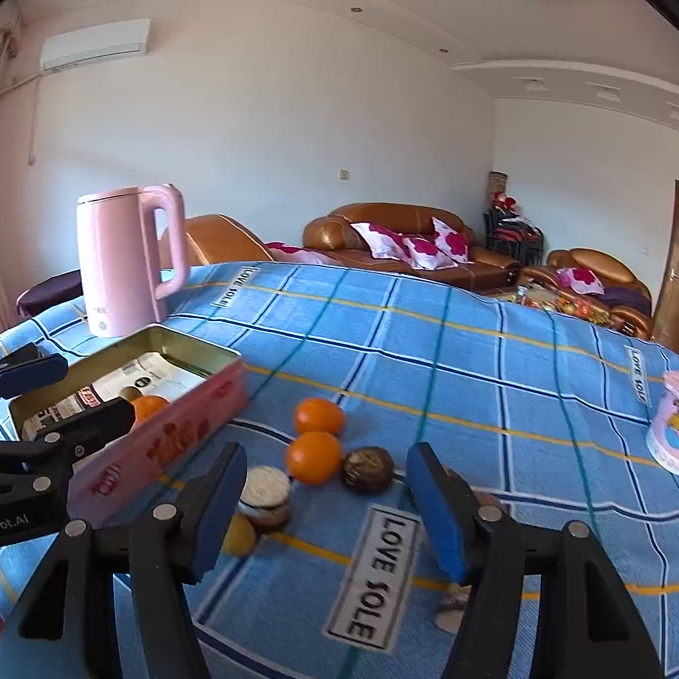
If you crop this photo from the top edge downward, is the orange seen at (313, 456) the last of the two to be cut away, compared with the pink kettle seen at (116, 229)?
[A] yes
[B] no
A
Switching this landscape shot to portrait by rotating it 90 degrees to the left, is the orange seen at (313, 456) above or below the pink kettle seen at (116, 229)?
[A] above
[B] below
A
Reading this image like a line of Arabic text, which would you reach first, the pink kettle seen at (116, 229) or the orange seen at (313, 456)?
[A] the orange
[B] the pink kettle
A
